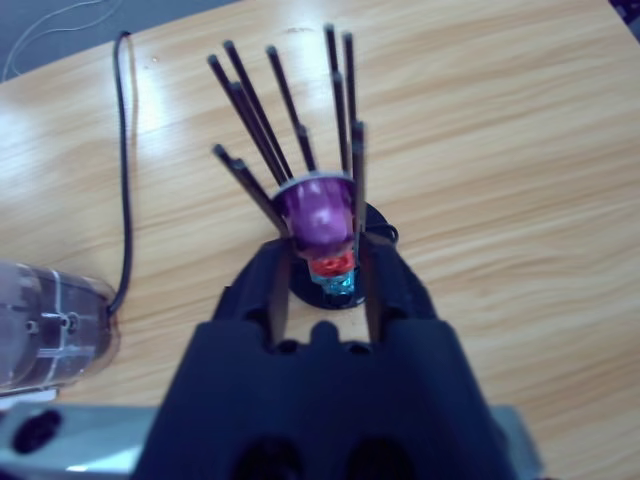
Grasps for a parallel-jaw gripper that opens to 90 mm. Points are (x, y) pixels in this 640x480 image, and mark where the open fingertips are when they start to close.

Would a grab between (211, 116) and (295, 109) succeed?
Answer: Yes

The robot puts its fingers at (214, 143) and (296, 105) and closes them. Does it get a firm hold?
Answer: Yes

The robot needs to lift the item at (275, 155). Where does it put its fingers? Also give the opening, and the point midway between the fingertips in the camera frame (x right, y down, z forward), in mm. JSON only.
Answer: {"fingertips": [[225, 145], [291, 114]], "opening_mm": 34, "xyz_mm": [-32, -57, 136]}

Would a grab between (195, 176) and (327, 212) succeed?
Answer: Yes

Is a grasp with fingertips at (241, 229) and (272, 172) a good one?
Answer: Yes

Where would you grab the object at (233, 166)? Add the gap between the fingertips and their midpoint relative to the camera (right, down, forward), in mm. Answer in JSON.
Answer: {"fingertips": [[231, 218], [286, 178]], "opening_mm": 29, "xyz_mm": [-29, -24, 128]}

